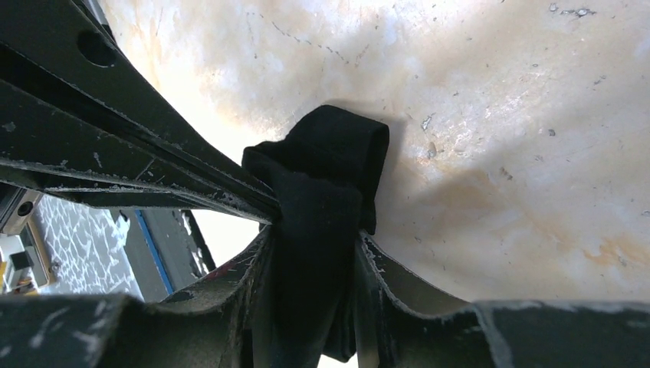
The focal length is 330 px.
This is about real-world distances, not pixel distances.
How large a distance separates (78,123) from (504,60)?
125mm

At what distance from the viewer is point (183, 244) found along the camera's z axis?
0.253 meters

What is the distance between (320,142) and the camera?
13.8cm

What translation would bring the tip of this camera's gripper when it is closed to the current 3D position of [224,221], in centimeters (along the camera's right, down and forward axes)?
(-6.2, 0.2, 6.8)

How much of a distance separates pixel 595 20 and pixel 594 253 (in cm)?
6.8

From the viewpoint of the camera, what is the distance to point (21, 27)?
72mm

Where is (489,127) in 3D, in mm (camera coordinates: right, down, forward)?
(56, -20, 112)

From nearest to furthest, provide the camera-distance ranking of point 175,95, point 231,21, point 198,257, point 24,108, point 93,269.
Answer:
point 24,108, point 231,21, point 175,95, point 198,257, point 93,269

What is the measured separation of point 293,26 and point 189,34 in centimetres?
8.6

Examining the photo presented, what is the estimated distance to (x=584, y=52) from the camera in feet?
0.307

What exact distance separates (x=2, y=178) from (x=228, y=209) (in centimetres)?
6.5

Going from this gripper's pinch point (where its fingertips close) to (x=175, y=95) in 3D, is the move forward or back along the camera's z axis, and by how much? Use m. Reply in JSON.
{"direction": "forward", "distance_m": 0.074}

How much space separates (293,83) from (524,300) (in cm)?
13.2

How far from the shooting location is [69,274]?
441 millimetres

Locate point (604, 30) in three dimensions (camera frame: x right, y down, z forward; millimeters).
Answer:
(77, -43, 90)

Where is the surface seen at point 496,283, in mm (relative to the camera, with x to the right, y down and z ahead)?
(63, 36, 121)

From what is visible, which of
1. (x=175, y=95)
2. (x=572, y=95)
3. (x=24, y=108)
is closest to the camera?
(x=24, y=108)

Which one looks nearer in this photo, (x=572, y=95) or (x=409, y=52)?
(x=572, y=95)

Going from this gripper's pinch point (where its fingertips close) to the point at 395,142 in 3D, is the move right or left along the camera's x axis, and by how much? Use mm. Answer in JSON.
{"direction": "right", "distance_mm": 32}

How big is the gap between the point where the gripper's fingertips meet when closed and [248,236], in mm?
72

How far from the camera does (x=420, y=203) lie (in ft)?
0.435

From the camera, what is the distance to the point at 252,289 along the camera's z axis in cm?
8.5

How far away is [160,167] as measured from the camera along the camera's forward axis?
0.099 m

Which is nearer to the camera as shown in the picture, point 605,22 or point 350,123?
point 605,22

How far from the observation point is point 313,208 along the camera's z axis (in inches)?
4.75

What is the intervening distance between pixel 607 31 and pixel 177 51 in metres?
0.216

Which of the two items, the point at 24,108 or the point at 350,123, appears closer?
the point at 24,108
